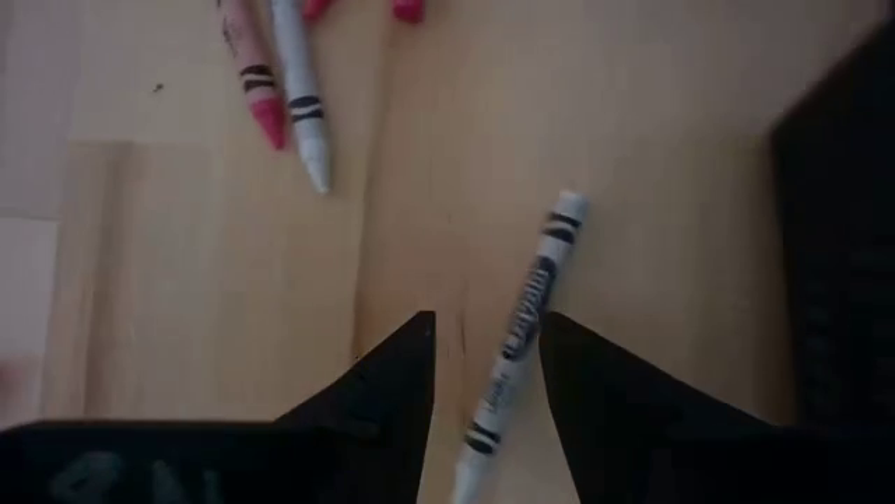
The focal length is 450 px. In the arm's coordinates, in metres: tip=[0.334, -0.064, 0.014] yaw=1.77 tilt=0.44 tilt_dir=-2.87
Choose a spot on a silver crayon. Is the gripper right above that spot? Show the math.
Silver crayon: at (525, 326)
Where the gripper would land: (488, 329)
Error right in the image ≈ 0.009 m
Error up in the image ≈ 0.001 m
Image right, in the arm's axes = (cos(yaw), sin(yaw)) = (cos(1.77), sin(1.77)) = (-0.198, 0.980)
Image up, in the arm's axes = (-sin(yaw), cos(yaw)) = (-0.980, -0.198)
Move = error right * image right + error up * image up = 0.009 * (-0.198, 0.980) + 0.001 * (-0.980, -0.198) = (-0.003, 0.009) m
Goal = tip + move = (0.334, -0.064) + (-0.003, 0.009) = (0.331, -0.055) m
Distance to move = sqrt((-0.003)^2 + 0.009^2) = 0.009 m
Lined up (within 0.02 m)? 0.009 < 0.02, so yes
